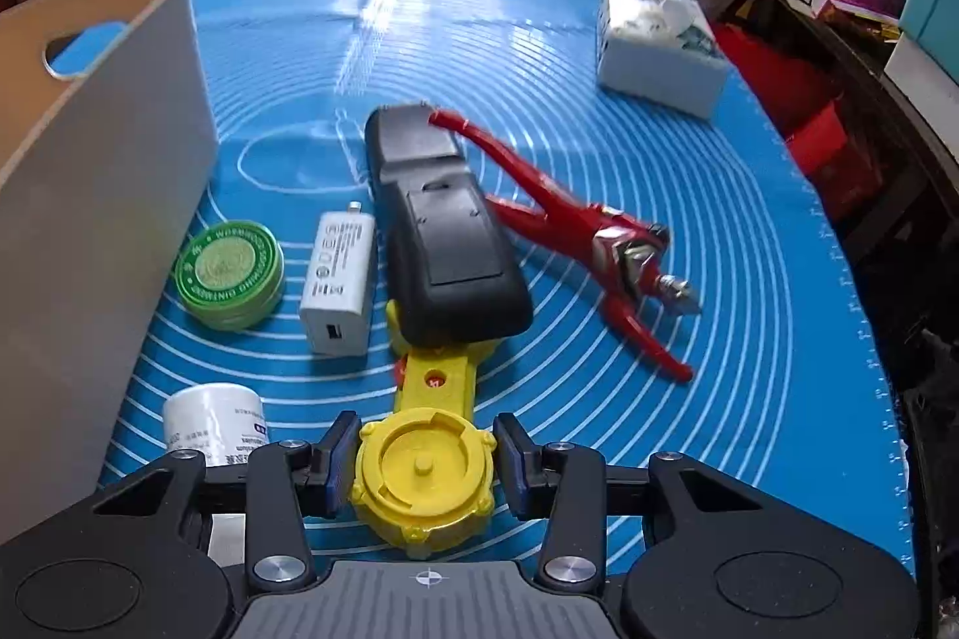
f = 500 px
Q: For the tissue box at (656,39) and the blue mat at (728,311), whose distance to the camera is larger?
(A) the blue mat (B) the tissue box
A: B
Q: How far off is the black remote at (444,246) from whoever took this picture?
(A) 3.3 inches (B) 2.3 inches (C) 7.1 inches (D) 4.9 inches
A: C
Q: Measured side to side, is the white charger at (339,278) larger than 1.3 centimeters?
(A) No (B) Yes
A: B
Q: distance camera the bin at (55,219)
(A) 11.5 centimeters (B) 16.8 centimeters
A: A
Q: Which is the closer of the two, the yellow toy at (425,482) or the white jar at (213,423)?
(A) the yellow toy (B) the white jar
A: A
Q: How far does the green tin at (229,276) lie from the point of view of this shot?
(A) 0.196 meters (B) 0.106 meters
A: A
